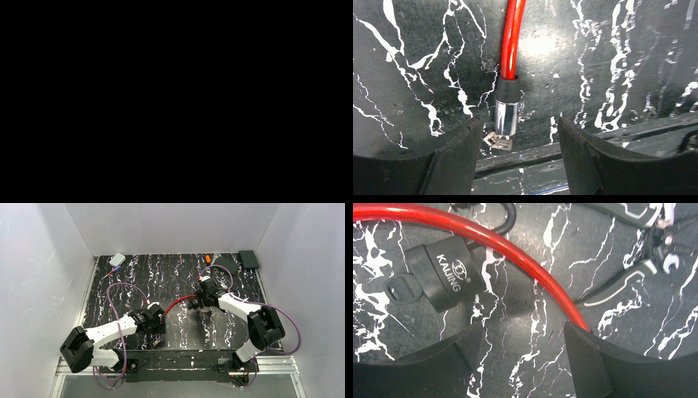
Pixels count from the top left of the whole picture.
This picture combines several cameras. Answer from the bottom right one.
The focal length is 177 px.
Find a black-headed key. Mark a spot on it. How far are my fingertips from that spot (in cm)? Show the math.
Where the fingertips would meet: at (523, 324), depth ≈ 14.9 cm
Black-headed key: at (402, 290), depth ≈ 14.7 cm
Forward = object depth − fingertip depth = 14.7 − 14.9 = -0.2 cm
Right of the fingertips ≈ -10.2 cm
Down from the fingertips ≈ -2.9 cm
Straight-line distance = √(forward² + right² + down²) = √((-0.2)² + (-10.2)² + (-2.9)²) = 10.6 cm
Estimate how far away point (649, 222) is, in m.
0.18
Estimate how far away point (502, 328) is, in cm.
19.5
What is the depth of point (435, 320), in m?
0.18
